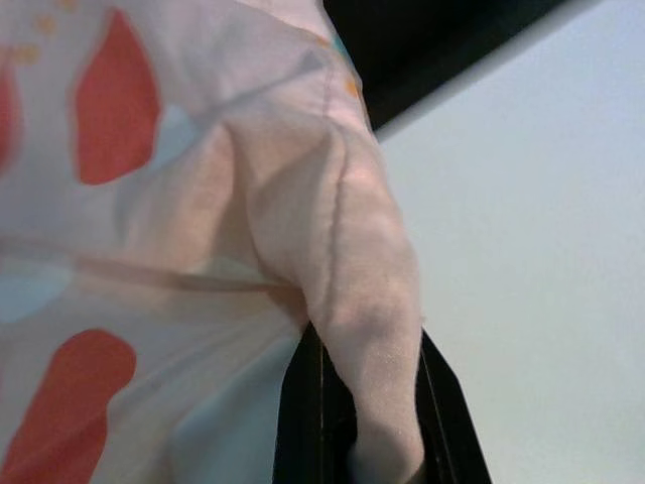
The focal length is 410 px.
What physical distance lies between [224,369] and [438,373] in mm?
54

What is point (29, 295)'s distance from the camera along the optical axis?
0.119m

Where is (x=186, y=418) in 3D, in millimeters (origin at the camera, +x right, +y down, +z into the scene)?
(-31, 42, 93)

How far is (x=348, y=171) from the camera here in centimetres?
7.9

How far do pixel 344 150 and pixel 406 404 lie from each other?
4.9 cm

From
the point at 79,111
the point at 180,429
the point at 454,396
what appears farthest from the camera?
the point at 79,111

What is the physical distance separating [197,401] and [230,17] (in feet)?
0.341

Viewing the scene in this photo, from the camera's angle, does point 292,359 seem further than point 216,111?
No

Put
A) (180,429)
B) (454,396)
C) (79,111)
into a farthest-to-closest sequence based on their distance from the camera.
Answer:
1. (79,111)
2. (180,429)
3. (454,396)

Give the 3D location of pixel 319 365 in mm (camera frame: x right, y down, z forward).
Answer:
(0, 21, 68)

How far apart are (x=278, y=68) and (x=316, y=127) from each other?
0.090 feet

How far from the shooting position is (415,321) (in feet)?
0.225

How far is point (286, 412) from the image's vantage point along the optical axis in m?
0.063

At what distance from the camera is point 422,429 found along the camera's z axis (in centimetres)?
6.5

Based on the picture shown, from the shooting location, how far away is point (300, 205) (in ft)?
0.262

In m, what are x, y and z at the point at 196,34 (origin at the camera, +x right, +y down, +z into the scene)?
(-0.037, -0.059, 0.118)

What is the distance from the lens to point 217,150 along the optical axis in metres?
0.104

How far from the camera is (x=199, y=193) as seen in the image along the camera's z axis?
0.345ft

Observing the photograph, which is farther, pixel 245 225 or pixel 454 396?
pixel 245 225

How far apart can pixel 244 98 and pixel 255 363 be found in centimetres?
6.5

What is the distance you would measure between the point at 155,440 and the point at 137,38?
0.370ft

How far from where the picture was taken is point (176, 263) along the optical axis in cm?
10.8
